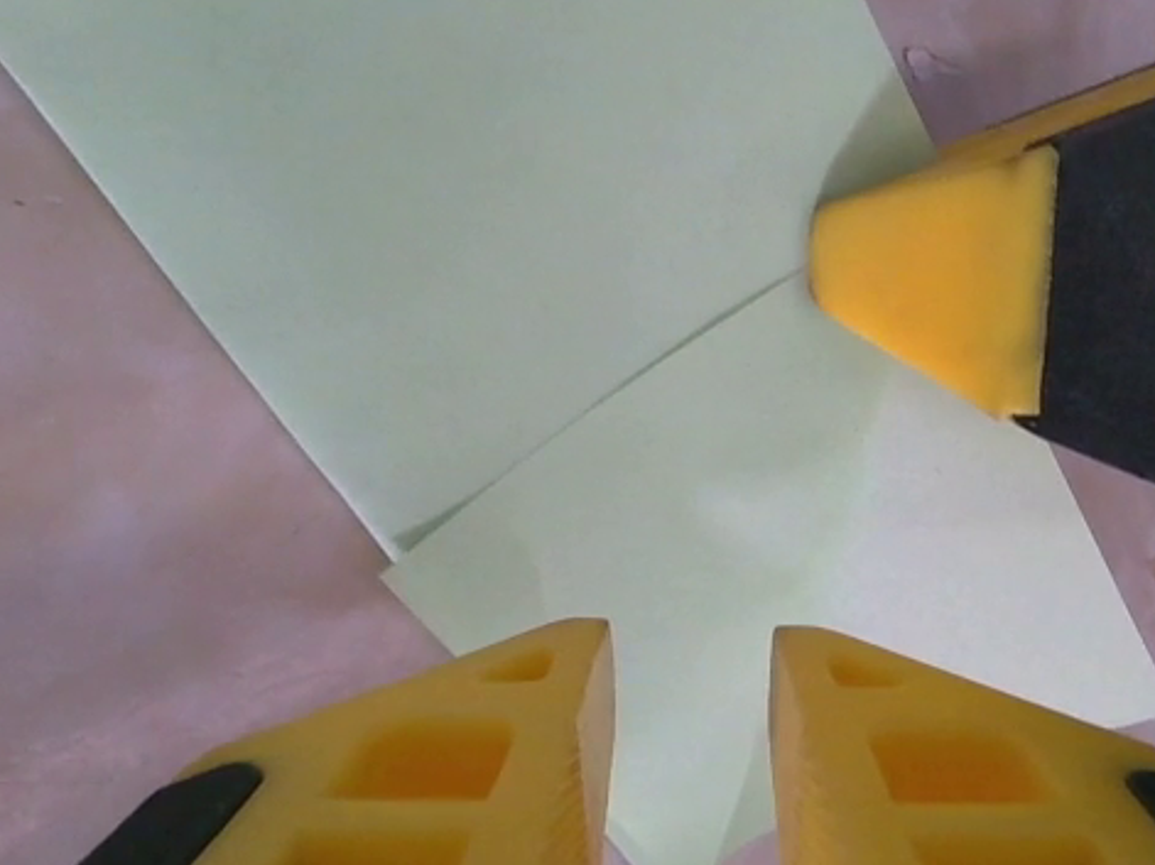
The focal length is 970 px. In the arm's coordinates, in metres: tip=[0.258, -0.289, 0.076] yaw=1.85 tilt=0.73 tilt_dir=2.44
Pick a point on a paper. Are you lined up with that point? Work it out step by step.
Paper: pixel (459, 47)
Going straight down, the gripper lands at: (443, 522)
Gap right in the picture ~ 0.002 m
Gap up in the picture ~ 0.070 m
Picture right, in the arm's axes = (cos(yaw), sin(yaw)) = (cos(1.85), sin(1.85)) = (-0.276, 0.961)
Picture up, in the arm's axes = (-sin(yaw), cos(yaw)) = (-0.961, -0.276)
Move = gap right * picture right + gap up * picture up = 0.002 * (-0.276, 0.961) + 0.070 * (-0.961, -0.276) = (-0.068, -0.017) m
Target = tip + move = (0.258, -0.289) + (-0.068, -0.017) = (0.190, -0.306) m
Distance to move = sqrt((-0.068)**2 + (-0.017)**2) = 0.070 m
Lined up (within 0.02 m)? 0.070 >= 0.02, so no
